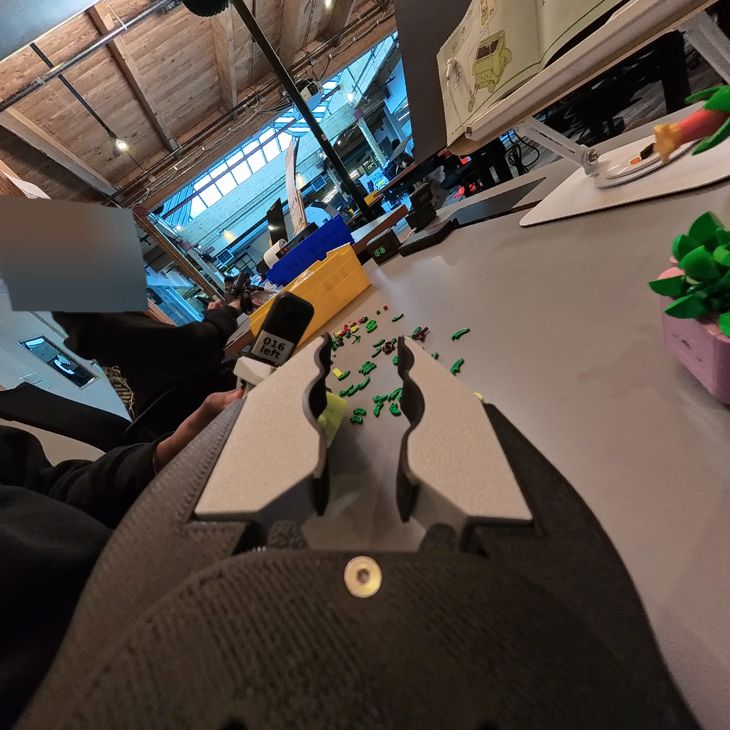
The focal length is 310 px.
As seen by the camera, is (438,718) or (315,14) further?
(315,14)

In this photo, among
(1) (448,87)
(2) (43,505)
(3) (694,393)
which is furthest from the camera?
(1) (448,87)

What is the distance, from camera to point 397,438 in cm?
25.0

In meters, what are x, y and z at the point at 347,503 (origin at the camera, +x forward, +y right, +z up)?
(0.228, -0.013, -0.104)

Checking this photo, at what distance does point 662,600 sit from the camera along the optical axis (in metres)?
0.104

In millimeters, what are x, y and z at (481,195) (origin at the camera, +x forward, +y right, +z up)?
(713, 270, 394)

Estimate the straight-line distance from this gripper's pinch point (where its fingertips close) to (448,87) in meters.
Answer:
0.414

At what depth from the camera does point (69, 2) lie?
1622mm

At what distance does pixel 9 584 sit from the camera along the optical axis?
0.183 m

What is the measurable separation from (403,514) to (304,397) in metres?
0.131

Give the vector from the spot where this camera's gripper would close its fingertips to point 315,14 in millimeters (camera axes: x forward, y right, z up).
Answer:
(4737, -786, 5579)

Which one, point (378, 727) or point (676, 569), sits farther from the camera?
point (676, 569)

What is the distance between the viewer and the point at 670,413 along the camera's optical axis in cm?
14.4

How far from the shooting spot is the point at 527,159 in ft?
10.540

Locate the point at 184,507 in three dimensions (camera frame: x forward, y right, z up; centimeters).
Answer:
(6.4, -3.8, -3.0)

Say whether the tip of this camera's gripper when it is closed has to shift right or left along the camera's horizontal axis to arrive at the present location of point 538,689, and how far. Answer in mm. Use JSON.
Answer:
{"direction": "right", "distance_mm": 22}

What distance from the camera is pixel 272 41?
190.65 inches

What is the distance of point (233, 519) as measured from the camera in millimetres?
62

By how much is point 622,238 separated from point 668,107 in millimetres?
1957

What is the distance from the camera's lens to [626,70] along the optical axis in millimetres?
1492

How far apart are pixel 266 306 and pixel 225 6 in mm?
1785

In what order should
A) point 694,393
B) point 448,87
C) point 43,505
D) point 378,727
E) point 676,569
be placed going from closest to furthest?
1. point 378,727
2. point 676,569
3. point 694,393
4. point 43,505
5. point 448,87

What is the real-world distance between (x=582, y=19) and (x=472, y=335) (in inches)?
10.13

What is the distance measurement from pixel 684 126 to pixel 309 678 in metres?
0.208

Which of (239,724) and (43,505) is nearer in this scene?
(239,724)

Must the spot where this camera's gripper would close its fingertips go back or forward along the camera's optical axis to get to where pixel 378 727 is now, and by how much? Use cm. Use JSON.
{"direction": "back", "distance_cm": 11.6}

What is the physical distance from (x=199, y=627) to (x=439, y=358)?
277 mm
